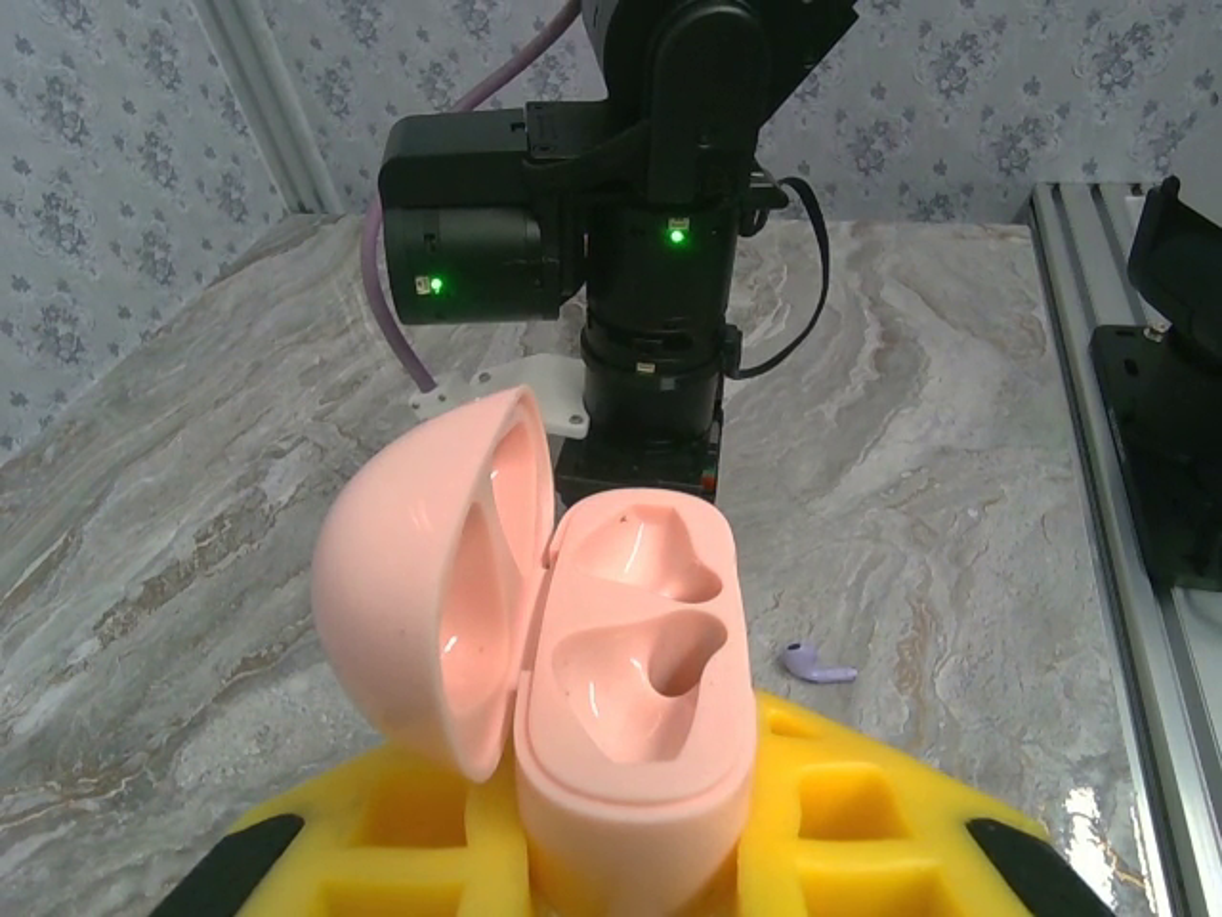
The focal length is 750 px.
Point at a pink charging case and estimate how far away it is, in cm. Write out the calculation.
Pixel: (468, 621)
Opposite edges: (381, 454), (745, 818)
Apparent size = √((745 - 381)² + (818 - 454)²) = 515 px
Physical size ≈ 4.4 cm
Distance = focal length × physical size / apparent size = 750 × 4.4 / 515 = 6.4 cm
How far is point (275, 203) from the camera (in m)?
0.81
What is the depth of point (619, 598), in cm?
7.6
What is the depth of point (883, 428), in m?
0.45
